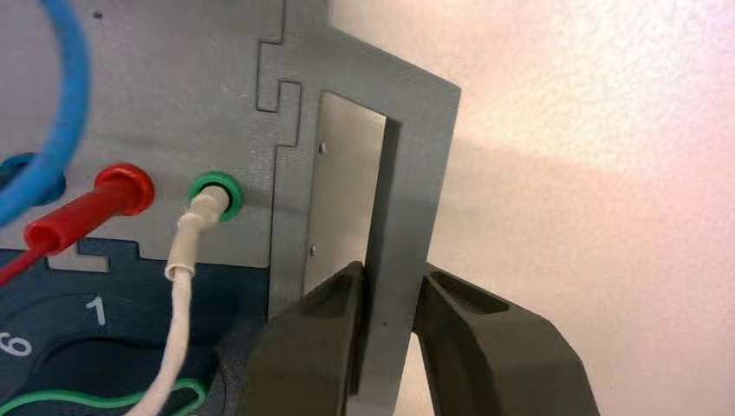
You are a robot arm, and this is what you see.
(1) Estimate how far from the lens the bar at (392, 280) is. Measure in inches.
Solution: The depth of the bar at (392, 280) is 4.5 inches.
(2) distance from camera to the spot at (51, 173)? Measure in inches.
Solution: From the lens, the spot at (51, 173) is about 3.6 inches away.
(3) camera to the spot at (544, 89) longer than camera to the spot at (439, 379)? (yes/no)
Solution: yes
(4) What's the depth to the spot at (305, 77)? Measure in inches.
Solution: Seen from the camera, the spot at (305, 77) lies at a depth of 3.6 inches.
(5) Give me the range from the camera to the spot at (535, 192). Measure in inches.
Solution: The camera sees the spot at (535, 192) at a depth of 8.1 inches.
